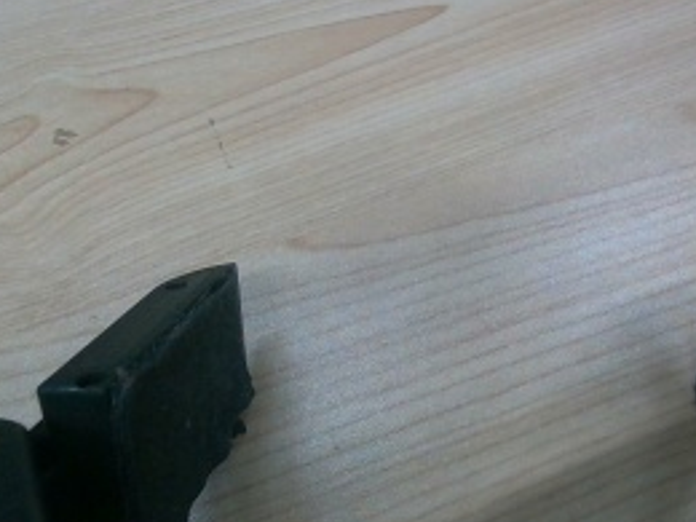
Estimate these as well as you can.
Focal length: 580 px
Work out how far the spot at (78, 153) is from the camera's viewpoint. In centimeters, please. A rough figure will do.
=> 13 cm.
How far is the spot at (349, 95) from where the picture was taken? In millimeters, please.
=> 139 mm.
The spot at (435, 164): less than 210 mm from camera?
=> Yes.
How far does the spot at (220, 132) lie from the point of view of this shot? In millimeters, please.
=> 135 mm.
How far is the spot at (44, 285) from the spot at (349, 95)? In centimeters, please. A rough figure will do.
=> 8 cm.
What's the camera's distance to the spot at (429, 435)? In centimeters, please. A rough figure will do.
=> 10 cm.
